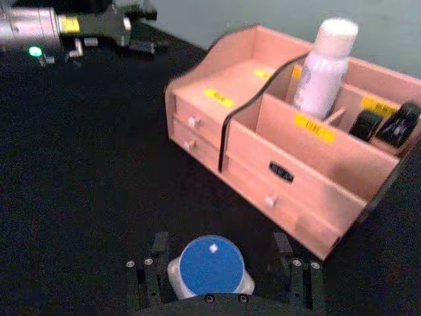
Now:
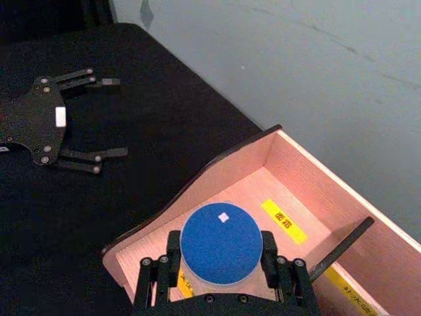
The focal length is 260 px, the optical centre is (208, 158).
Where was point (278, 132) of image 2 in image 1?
[257, 28]
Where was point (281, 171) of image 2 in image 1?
[263, 56]
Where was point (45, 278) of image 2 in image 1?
[117, 139]
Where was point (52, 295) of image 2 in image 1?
[124, 145]
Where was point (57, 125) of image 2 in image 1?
[126, 28]
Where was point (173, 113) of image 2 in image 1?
[181, 64]
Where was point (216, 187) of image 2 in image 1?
[224, 62]
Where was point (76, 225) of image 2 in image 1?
[129, 116]
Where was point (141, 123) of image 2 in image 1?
[159, 70]
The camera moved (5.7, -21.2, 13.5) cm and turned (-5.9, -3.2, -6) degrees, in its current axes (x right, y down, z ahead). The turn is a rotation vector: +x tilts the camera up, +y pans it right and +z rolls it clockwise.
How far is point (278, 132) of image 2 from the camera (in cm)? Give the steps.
Match in image 1: (257, 28)
Lens distortion: small
With the camera's turn undone = (257, 28) rotated by (5.9, 3.2, 6) degrees = (291, -2)
Disparity in y = -2 − 132 = -134 px
Pixels from centre = -2 − 158 = -160 px
Depth = (focal length × move down − pixels from centre × move ahead) ÷ disparity = (260 × (-21.2) − (-160) × 13.5) ÷ (-134) = (-5512 − (-2160)) ÷ (-134) = -3352 ÷ (-134) = 25.0 cm
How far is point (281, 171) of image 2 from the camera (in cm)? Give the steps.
Match in image 1: (263, 56)
Lens distortion: small
With the camera's turn undone = (263, 56) rotated by (5.9, 3.2, 6) degrees = (294, 30)
Disparity in y = 30 − 171 = -141 px
Pixels from centre = 30 − 158 = -128 px
Depth = (focal length × move down − pixels from centre × move ahead) ÷ disparity = (260 × (-21.2) − (-128) × 13.5) ÷ (-141) = (-5512 − (-1728)) ÷ (-141) = -3784 ÷ (-141) = 26.8 cm
